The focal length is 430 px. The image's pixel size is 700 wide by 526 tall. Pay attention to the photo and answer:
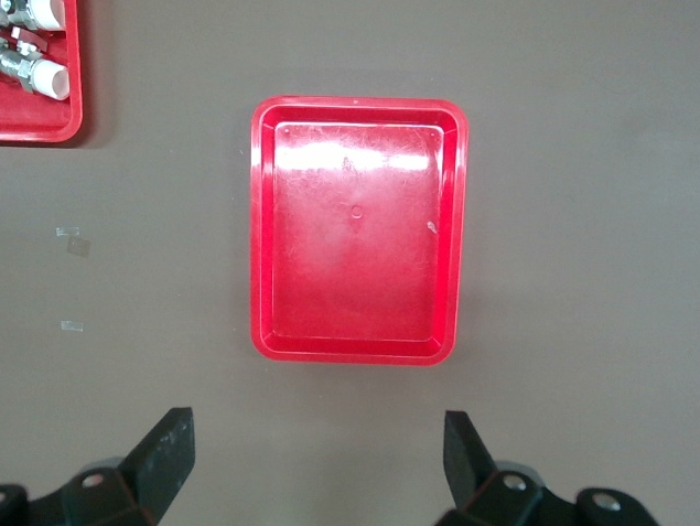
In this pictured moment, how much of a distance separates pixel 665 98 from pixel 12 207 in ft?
2.824

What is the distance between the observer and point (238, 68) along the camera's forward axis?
54.1 centimetres

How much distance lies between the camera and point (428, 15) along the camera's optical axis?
52.6 cm

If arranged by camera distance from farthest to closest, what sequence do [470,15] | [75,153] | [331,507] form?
1. [331,507]
2. [75,153]
3. [470,15]

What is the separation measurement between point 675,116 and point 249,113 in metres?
0.539

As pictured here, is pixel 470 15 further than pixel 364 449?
No

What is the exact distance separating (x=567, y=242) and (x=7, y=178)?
2.449 feet

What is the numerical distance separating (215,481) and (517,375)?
0.454m

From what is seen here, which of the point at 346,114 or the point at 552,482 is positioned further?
the point at 552,482

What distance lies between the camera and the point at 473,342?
1.885ft

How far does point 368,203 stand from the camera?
555 mm

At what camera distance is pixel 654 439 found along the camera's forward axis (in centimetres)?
58.3

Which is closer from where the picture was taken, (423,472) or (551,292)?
(551,292)

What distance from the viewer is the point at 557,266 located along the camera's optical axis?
0.559 m

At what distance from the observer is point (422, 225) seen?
1.824ft

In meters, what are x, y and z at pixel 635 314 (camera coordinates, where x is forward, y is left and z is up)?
(0.564, -0.382, -0.069)

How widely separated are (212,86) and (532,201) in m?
0.438

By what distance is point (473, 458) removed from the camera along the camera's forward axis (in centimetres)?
11.7

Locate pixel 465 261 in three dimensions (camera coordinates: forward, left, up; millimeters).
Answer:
(562, -153, 1)

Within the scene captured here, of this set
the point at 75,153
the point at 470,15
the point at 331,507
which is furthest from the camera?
the point at 331,507

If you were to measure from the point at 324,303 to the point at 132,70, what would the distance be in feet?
1.279

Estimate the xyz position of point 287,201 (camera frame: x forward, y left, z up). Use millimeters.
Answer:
(557, 82, 80)

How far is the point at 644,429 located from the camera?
22.92 inches
